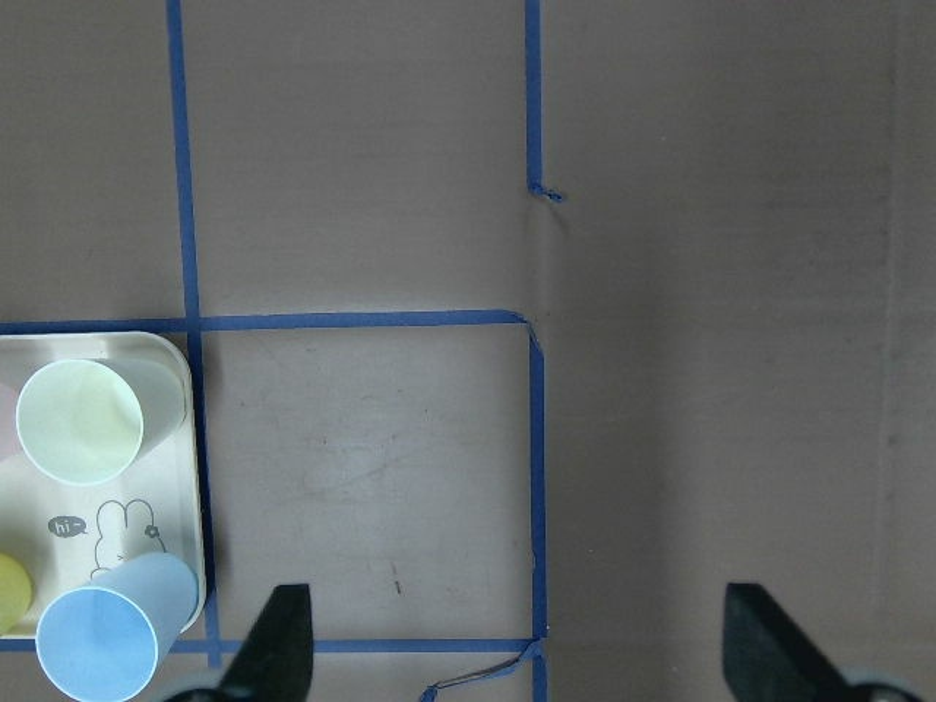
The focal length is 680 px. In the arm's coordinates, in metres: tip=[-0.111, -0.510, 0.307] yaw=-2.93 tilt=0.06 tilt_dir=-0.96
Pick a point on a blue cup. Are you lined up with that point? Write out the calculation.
Blue cup: pixel (106, 635)
Spot straight below the gripper: (504, 410)
Offset right in the image: about -0.277 m
Offset up in the image: about -0.146 m
Image right, in the arm's axes = (cos(yaw), sin(yaw)) = (cos(-2.93), sin(-2.93)) = (-0.978, -0.210)
Image up, in the arm's axes = (-sin(yaw), cos(yaw)) = (0.210, -0.978)
Move = offset right * image right + offset up * image up = -0.277 * (-0.978, -0.210) + (-0.146) * (0.210, -0.978) = (0.240, 0.201) m
Target = tip + move = (-0.111, -0.510) + (0.240, 0.201) = (0.129, -0.309) m
Distance to move = sqrt(0.240^2 + 0.201^2) = 0.313 m
Lined up (within 0.02 m)? 0.313 >= 0.02, so no
